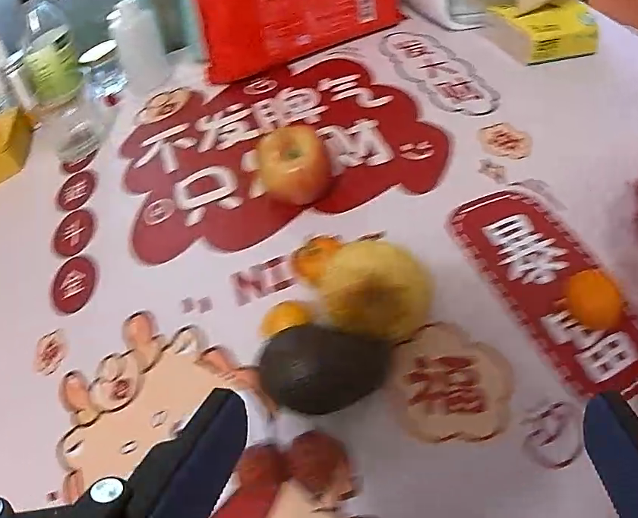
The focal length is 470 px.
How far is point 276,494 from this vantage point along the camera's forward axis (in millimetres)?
261

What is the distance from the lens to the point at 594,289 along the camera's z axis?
279 mm

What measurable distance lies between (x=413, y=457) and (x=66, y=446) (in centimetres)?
25.3

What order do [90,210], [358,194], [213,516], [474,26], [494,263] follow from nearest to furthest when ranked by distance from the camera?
[213,516] → [494,263] → [358,194] → [90,210] → [474,26]

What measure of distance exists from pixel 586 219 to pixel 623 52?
1.297 feet

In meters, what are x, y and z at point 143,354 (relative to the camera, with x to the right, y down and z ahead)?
(-0.135, 0.070, 0.334)

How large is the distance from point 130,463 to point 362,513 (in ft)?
0.53

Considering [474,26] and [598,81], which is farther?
[474,26]

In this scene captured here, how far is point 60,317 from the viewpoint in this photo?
0.36 meters

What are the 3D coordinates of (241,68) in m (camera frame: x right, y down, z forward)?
(-0.101, -0.229, 0.532)

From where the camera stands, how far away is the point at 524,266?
0.34 metres

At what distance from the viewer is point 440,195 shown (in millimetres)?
393

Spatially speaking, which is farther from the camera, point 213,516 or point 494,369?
point 494,369

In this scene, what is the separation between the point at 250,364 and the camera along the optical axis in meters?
0.32

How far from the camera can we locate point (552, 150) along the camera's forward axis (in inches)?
16.41

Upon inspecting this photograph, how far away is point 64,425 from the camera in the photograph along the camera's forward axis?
0.997 ft

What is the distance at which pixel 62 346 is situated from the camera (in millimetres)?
347

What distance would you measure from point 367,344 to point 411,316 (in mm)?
31

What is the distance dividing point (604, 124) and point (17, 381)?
0.64m

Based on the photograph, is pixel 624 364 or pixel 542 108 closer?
pixel 624 364

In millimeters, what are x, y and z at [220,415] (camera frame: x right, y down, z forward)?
(-25, 37, 106)

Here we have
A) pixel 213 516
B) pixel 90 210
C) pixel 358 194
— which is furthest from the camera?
pixel 90 210
